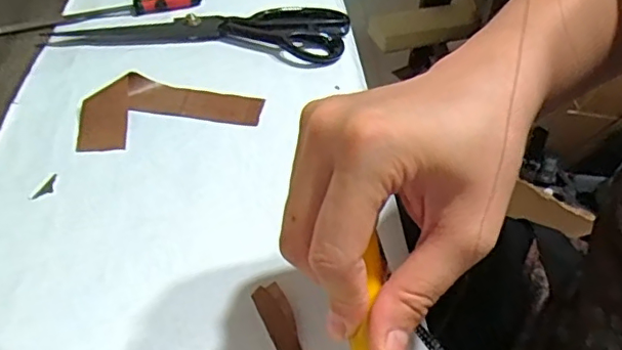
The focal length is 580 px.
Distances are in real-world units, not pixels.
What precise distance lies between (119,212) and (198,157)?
6.5 cm

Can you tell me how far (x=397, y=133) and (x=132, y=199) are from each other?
20.7 centimetres

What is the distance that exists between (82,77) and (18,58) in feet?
0.171

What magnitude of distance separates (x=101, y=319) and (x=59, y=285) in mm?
33

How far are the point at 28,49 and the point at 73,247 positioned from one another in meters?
0.211

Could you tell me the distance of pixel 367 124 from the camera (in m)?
0.201

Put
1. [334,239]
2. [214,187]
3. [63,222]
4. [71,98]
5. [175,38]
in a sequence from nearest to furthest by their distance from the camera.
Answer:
[334,239] < [63,222] < [214,187] < [71,98] < [175,38]

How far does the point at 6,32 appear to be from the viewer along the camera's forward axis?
47.2cm

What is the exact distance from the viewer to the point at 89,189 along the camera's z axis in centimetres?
35.4

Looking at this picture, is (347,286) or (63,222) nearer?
(347,286)

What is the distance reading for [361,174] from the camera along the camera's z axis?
195mm

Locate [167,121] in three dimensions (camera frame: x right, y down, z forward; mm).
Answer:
(-101, -38, 407)

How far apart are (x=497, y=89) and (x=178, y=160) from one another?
21.9 centimetres

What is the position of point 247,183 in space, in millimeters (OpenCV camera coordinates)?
(-40, 6, 368)

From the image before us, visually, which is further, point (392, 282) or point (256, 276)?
point (256, 276)

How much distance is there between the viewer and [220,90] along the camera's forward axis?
0.439 meters

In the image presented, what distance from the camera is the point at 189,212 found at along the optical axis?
348 mm

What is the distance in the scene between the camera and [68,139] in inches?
15.19

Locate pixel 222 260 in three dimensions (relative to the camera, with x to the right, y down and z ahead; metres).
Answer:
(-0.049, 0.047, 0.320)

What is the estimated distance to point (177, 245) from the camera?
12.85 inches

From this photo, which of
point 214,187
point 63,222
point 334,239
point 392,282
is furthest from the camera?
point 214,187

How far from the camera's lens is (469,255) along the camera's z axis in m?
0.216

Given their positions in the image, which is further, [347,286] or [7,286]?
[7,286]
